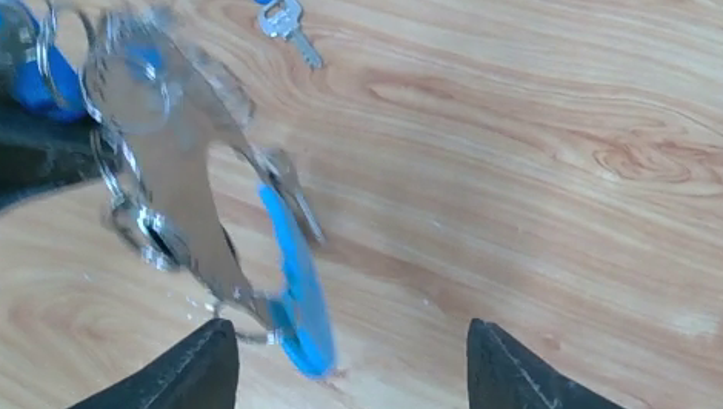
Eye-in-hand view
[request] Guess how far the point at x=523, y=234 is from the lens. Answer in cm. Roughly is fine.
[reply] Roughly 33 cm.
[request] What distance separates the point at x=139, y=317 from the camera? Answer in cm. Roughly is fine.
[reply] Roughly 36 cm.
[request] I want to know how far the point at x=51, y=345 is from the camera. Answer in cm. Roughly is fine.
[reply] Roughly 37 cm.
